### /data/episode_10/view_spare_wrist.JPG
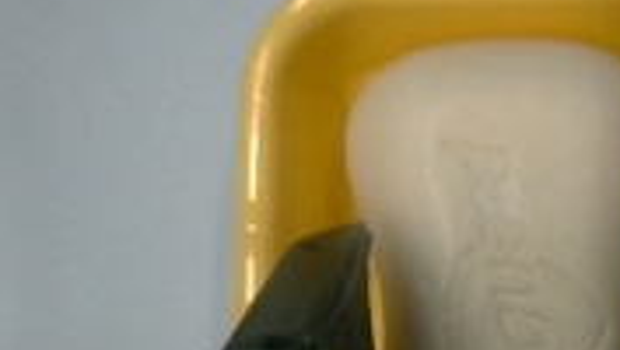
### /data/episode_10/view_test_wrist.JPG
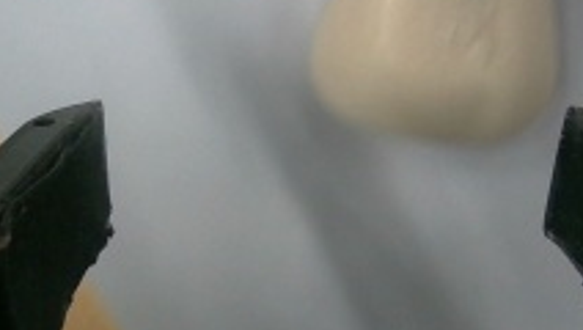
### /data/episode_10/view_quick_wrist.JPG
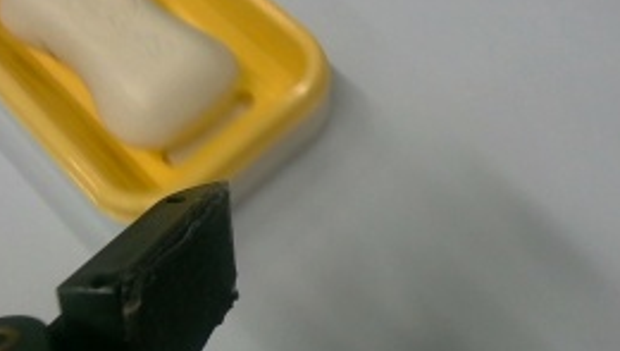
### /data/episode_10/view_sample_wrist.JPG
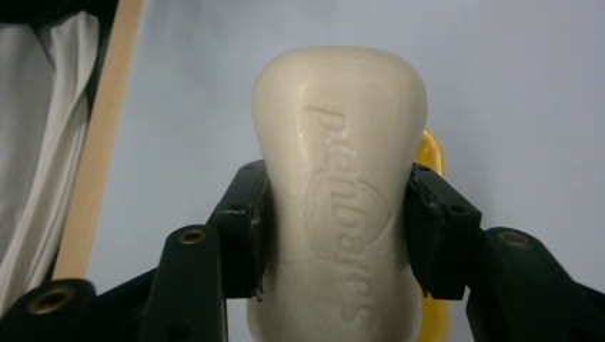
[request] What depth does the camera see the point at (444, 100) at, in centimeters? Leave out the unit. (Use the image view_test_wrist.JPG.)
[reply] 11.9
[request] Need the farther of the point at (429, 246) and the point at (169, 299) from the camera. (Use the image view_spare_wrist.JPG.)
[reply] point at (169, 299)
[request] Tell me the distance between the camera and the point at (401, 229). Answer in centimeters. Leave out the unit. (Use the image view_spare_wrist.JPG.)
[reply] 9.2
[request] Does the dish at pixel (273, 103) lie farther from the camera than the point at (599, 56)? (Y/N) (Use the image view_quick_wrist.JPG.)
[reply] N.
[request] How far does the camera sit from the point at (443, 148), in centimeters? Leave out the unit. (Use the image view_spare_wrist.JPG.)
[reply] 9.2
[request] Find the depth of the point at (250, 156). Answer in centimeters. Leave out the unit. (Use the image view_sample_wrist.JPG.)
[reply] 21.5
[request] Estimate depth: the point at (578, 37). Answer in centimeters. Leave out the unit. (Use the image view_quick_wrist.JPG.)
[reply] 23.6
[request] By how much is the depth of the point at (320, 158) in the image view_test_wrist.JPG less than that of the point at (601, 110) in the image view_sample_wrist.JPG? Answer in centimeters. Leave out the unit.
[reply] 7.3
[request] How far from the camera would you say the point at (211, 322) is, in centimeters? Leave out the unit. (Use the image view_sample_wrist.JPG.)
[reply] 4.7
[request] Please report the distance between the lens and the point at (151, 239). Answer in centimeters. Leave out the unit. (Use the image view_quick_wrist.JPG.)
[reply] 7.5
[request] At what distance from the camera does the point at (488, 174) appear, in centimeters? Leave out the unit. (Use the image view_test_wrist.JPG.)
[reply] 15.5
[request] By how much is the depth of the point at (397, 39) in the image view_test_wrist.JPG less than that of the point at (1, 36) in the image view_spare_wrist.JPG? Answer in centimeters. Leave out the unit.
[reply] 6.8
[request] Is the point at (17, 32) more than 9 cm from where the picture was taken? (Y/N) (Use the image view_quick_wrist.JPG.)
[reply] Y.
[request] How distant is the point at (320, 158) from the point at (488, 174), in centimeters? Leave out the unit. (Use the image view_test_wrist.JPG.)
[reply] 4.3
